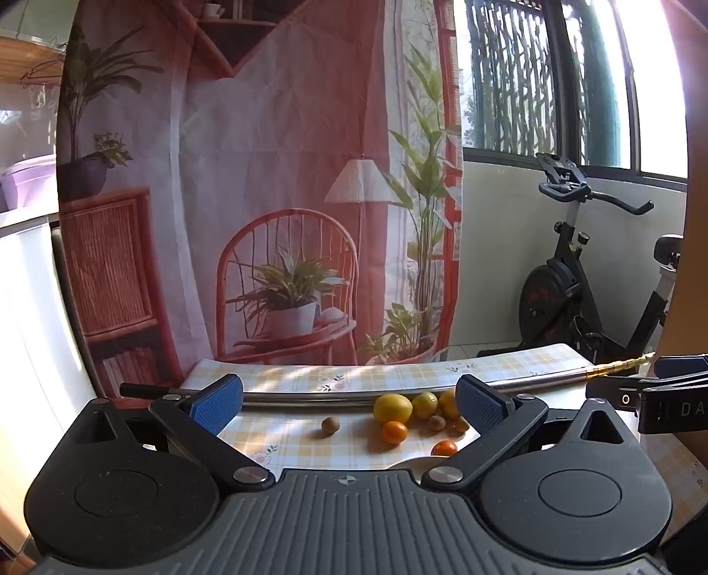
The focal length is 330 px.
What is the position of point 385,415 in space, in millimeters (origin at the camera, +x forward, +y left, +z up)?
(495, -59, -181)

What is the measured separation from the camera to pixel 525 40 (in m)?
1.271

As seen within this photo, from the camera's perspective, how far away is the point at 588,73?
1146 mm

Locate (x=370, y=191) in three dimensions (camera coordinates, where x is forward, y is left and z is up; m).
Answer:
(0.897, -0.063, 0.302)

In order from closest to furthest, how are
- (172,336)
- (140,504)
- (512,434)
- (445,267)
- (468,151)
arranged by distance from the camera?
1. (140,504)
2. (512,434)
3. (172,336)
4. (445,267)
5. (468,151)

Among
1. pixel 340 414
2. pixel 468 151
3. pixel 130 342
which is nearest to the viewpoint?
pixel 340 414

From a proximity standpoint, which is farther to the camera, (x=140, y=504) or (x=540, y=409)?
(x=540, y=409)

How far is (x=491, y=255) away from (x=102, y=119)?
1672 millimetres

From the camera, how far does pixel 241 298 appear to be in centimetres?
77.0

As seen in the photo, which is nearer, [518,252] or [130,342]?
[130,342]

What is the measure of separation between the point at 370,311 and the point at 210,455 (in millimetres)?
977

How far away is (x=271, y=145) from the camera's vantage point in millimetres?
699

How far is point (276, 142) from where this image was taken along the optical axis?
0.703 metres

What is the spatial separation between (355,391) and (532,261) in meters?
1.456

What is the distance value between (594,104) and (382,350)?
1.767 meters

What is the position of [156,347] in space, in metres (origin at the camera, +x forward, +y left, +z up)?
(0.662, 0.435, -0.110)

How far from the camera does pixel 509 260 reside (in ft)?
5.193

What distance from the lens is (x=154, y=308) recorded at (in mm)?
641

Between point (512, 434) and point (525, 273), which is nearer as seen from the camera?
point (512, 434)

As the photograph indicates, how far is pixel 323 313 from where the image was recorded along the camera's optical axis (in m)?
0.920

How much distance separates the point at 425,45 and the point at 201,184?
0.876m

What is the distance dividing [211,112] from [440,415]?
75.7cm

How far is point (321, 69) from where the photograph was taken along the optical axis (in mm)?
700
